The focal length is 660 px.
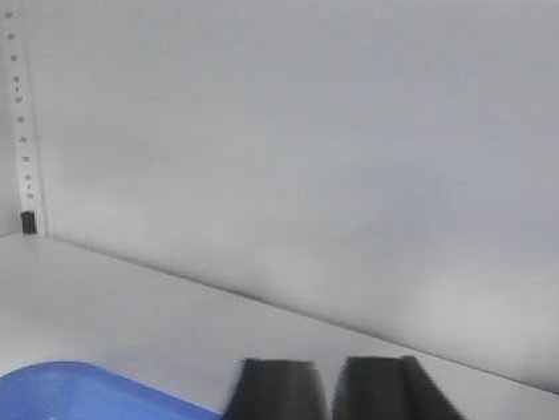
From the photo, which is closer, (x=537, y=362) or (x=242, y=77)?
(x=537, y=362)

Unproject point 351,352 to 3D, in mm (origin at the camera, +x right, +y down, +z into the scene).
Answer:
(56, 112, 510)

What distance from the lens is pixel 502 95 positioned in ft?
1.393

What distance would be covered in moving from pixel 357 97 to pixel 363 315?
0.177 meters

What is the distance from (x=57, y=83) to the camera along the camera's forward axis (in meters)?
0.656

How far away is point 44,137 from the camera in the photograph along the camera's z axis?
0.688 meters

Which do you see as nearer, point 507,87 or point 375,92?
point 507,87

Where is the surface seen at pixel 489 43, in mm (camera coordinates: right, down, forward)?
(135, -108, 421)

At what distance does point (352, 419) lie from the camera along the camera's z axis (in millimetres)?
95

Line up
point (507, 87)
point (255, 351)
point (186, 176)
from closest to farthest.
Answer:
point (507, 87)
point (255, 351)
point (186, 176)

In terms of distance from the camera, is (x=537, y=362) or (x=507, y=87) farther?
(x=537, y=362)

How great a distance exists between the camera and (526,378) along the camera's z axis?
0.466 m

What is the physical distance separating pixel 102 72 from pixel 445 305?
1.216ft

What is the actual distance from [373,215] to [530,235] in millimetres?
118

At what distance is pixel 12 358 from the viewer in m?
0.489

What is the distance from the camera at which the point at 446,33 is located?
0.435 meters

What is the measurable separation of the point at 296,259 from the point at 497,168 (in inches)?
7.49

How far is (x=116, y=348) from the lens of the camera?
502 millimetres

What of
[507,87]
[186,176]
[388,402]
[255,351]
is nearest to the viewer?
[388,402]

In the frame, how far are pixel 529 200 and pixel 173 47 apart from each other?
0.316 metres

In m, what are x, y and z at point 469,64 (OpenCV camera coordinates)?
(0.126, -0.096, 0.432)

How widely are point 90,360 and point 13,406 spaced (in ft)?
0.290

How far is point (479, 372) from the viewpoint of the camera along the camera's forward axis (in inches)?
18.57
